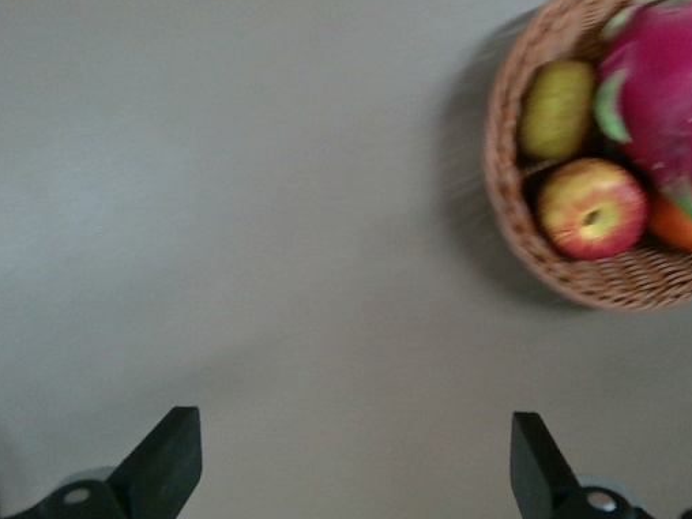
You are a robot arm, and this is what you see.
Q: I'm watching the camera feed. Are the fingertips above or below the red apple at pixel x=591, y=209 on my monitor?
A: below
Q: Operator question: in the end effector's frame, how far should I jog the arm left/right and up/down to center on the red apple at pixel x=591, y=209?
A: right: 14.8 cm / up: 6.7 cm
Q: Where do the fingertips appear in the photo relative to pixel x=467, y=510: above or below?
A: above
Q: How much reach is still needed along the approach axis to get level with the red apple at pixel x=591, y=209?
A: approx. 20.3 cm
